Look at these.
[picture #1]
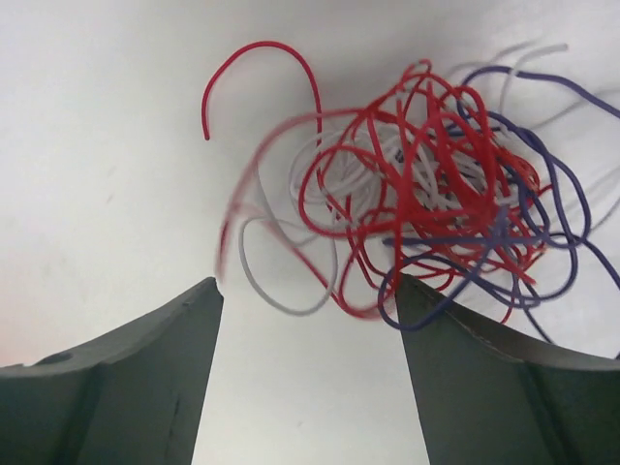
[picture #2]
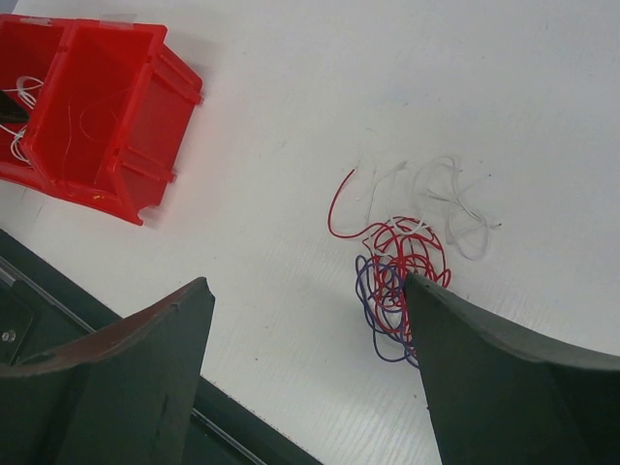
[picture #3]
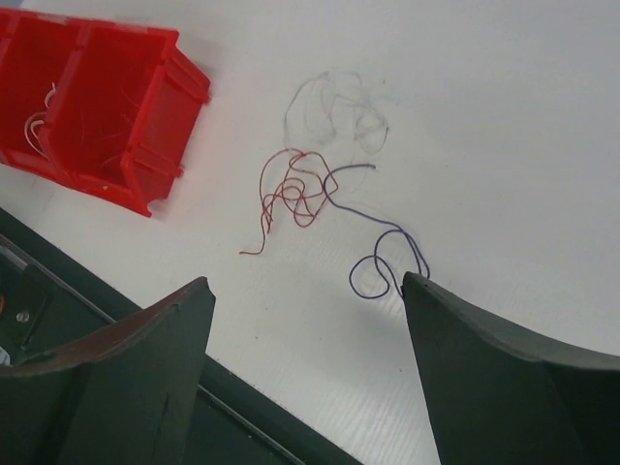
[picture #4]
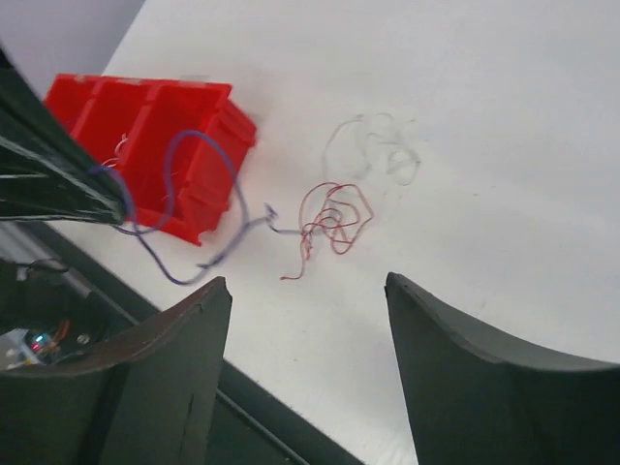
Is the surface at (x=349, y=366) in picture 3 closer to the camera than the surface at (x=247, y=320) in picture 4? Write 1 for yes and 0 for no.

1

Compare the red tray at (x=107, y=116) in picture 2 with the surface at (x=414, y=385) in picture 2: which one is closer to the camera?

The surface at (x=414, y=385) in picture 2.

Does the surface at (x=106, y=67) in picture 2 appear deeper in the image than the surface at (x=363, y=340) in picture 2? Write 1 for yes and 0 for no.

1

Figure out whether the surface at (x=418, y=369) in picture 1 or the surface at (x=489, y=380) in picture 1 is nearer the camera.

The surface at (x=489, y=380) in picture 1.

